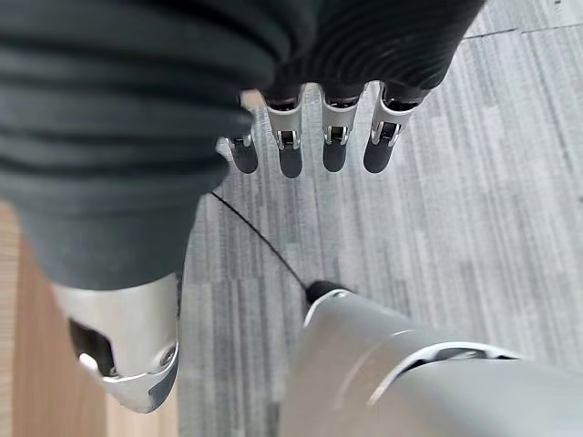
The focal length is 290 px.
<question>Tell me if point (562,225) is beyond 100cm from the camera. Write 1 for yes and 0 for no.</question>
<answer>0</answer>
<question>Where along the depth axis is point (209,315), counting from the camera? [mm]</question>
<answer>About 610mm.</answer>
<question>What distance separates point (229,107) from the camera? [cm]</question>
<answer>About 6.1cm.</answer>
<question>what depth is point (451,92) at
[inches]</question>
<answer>About 24.2in.</answer>
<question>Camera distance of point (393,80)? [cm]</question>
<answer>About 8.6cm.</answer>
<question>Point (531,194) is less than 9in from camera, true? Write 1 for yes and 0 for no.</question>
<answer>0</answer>
